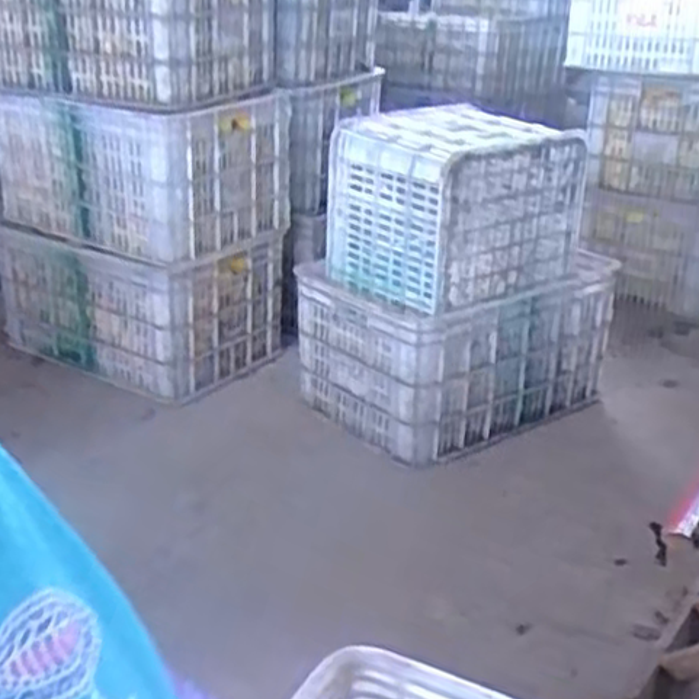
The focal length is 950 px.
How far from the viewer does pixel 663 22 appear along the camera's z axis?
2.050 m

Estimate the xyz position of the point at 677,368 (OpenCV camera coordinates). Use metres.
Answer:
(0.683, 0.039, 2.007)

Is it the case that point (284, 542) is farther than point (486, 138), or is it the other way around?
point (486, 138)

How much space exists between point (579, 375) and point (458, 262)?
16.04 inches

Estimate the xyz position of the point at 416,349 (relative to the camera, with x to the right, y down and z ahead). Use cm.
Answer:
(10.7, 0.0, 153.0)

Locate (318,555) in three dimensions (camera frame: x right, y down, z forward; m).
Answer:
(-0.044, 0.299, 1.382)

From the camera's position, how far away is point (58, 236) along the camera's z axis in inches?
72.00

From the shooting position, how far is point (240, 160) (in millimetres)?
1746

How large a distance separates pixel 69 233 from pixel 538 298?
0.888 meters

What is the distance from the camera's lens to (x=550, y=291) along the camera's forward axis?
5.512 ft

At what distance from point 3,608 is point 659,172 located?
6.724ft

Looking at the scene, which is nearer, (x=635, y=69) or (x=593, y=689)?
(x=593, y=689)

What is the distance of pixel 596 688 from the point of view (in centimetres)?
121.2

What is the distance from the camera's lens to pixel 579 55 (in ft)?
7.267

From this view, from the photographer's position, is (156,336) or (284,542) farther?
(156,336)

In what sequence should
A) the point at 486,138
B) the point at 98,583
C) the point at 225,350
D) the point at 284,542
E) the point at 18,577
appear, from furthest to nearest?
the point at 225,350, the point at 486,138, the point at 284,542, the point at 98,583, the point at 18,577

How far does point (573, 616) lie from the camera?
1.277m

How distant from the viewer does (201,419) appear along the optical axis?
1.717 m

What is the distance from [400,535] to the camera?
1408mm

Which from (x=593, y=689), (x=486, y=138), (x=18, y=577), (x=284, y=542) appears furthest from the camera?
(x=486, y=138)

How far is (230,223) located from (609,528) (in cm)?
85.8

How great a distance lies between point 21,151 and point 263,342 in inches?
23.85

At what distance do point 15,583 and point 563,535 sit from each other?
1282 mm
